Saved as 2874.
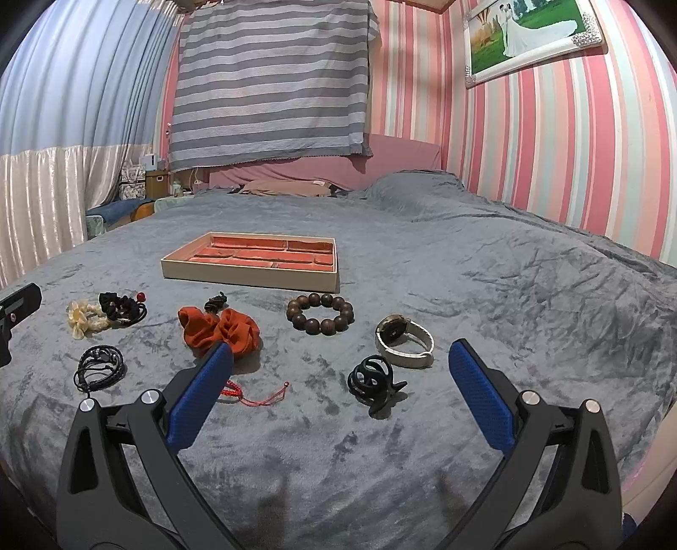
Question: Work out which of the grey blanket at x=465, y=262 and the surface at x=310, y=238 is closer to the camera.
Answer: The grey blanket at x=465, y=262.

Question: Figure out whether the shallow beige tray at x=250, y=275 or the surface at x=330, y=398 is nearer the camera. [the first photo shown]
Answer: The surface at x=330, y=398.

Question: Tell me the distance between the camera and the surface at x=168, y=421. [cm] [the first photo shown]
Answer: Approx. 5.6 cm.

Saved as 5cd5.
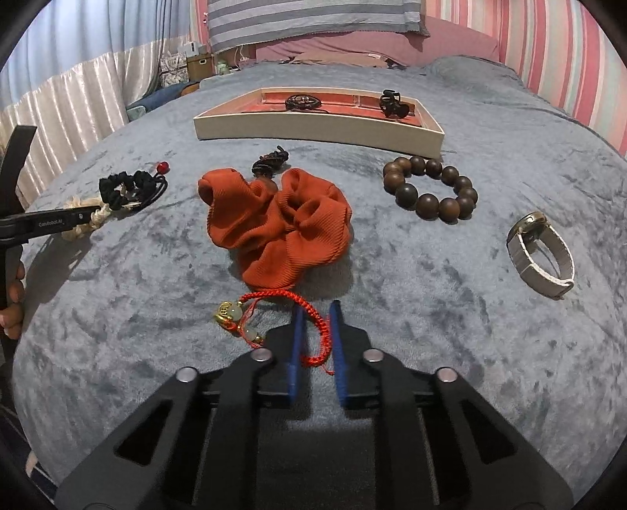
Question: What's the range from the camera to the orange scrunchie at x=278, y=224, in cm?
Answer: Approx. 12.9 cm.

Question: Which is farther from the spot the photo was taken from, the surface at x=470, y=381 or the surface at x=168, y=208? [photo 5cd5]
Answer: The surface at x=168, y=208.

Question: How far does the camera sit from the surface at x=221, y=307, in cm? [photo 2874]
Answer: Approx. 34.6 cm.

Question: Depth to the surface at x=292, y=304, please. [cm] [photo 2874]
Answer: Approx. 36.7 cm.

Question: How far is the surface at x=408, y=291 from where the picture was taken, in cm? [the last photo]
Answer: Approx. 13.3 cm.

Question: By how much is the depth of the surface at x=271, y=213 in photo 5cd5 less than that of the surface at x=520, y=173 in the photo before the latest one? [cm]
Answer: 100.0 cm.

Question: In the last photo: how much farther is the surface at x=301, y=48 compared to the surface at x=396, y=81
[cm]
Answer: Approx. 62.3 cm.

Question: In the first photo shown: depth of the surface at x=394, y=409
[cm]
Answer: Approx. 21.7 cm.

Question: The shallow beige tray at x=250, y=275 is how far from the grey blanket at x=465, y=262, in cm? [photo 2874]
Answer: Approx. 44.6 cm.

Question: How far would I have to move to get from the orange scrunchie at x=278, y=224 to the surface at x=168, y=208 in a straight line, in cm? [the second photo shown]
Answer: Approx. 12.7 cm.

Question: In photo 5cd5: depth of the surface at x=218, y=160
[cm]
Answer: Approx. 24.4 cm.

